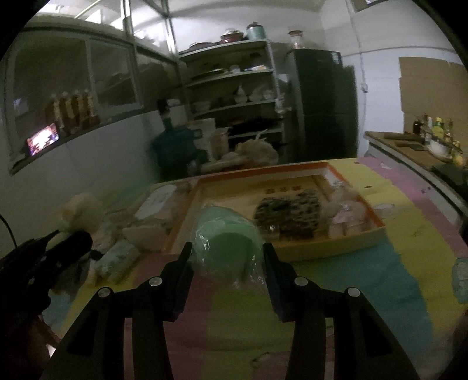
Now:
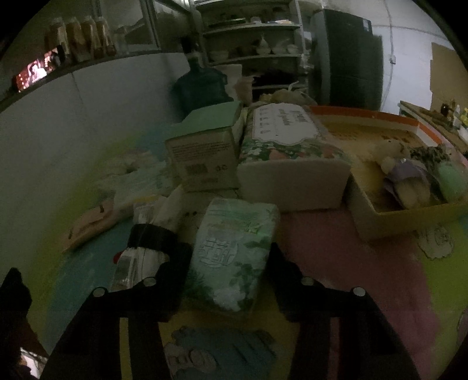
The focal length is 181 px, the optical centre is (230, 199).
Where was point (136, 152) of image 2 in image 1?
[109, 208]
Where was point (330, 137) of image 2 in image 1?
[165, 212]
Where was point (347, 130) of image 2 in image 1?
[234, 191]
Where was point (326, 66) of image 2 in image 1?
[300, 108]
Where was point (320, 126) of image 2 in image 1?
[169, 204]
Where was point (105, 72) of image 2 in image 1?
[92, 140]
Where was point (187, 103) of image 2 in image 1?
[164, 159]
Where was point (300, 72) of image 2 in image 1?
[278, 117]
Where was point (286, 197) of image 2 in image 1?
[145, 242]
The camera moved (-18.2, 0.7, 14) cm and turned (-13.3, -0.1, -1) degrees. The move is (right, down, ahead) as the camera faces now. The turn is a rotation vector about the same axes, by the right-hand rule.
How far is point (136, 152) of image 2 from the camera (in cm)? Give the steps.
Same point in image 1: (109, 208)
Lens distortion: too large to triangulate
Depth by eye ≈ 32.4 cm
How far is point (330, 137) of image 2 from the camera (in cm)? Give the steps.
Same point in image 1: (165, 212)
Lens distortion: too large to triangulate
Depth by eye ≈ 12.5 cm
